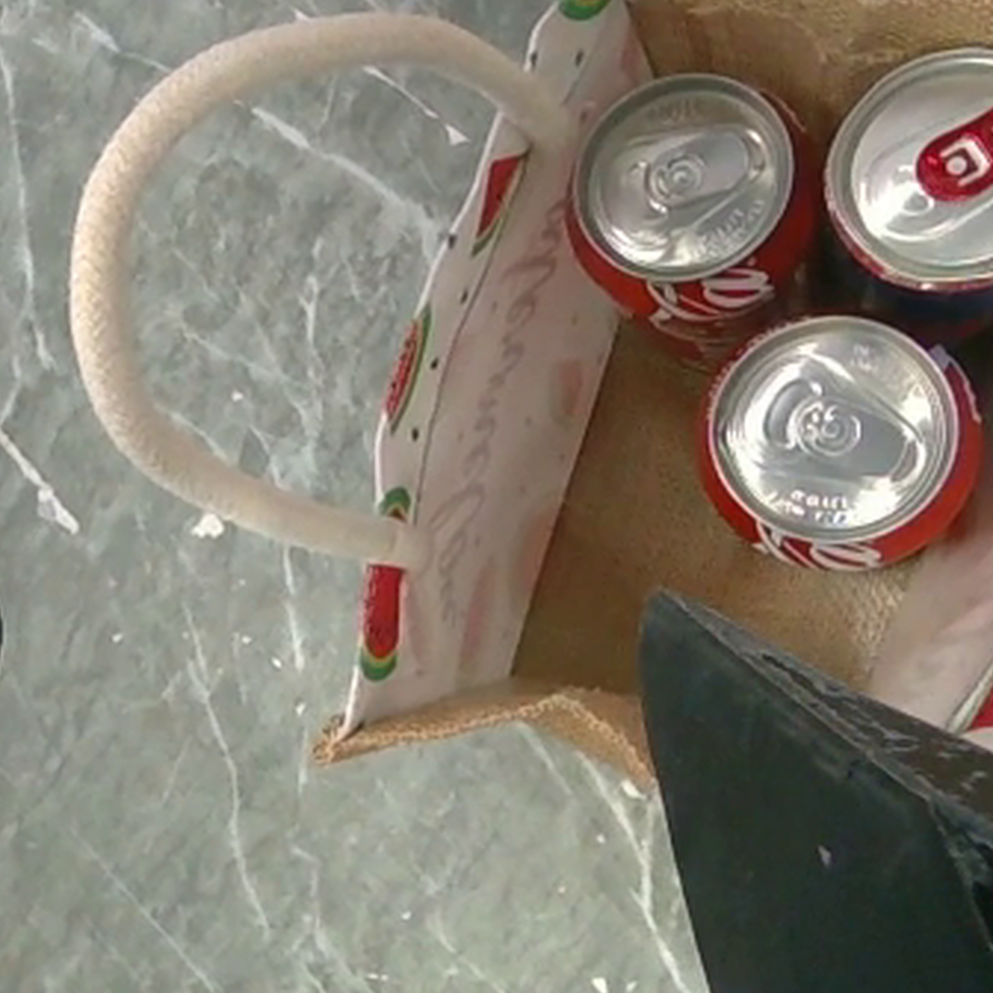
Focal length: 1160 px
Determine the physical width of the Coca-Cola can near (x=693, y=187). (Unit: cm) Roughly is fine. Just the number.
7
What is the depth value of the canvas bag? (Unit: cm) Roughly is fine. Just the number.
40
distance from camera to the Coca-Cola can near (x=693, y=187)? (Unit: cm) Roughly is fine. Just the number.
29
